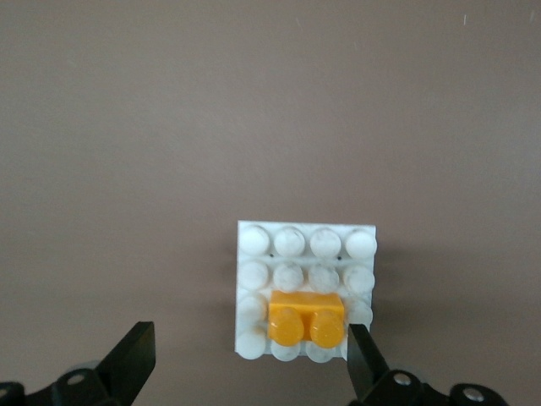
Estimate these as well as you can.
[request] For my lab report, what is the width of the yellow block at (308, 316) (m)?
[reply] 0.040 metres.
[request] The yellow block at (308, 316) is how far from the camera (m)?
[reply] 0.274 metres.
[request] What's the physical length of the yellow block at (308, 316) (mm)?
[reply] 61 millimetres.
